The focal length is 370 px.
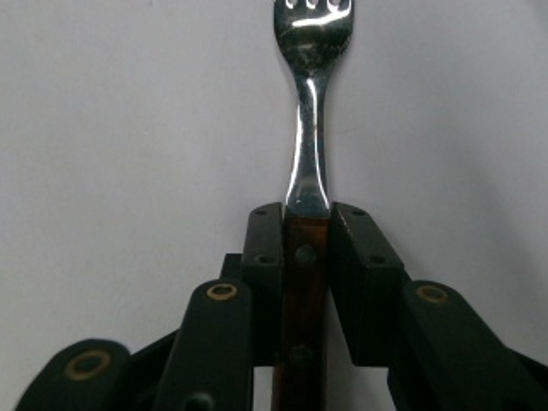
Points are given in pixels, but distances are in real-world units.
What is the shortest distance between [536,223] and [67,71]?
0.15m

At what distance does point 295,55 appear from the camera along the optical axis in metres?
0.10

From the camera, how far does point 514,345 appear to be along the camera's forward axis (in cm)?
10.6

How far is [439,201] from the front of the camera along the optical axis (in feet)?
0.36

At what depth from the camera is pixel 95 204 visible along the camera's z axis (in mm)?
112

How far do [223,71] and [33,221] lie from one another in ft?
0.24

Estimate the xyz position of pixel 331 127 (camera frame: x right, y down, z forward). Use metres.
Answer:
(0.017, -0.023, 0.108)

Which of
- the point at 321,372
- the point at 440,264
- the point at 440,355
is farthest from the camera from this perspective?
the point at 440,264

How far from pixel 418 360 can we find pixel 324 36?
0.08m

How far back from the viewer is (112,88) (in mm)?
115

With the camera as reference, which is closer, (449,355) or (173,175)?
(449,355)

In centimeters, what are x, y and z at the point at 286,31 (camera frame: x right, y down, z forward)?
(0.3, -4.5, 9.6)

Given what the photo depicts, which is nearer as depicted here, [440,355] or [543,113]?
[440,355]

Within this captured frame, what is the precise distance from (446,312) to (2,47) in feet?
0.48

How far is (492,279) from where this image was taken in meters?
0.11

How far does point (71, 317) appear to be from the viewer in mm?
110

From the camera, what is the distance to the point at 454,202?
109 millimetres

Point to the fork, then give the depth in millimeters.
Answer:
(310, 129), 105 millimeters
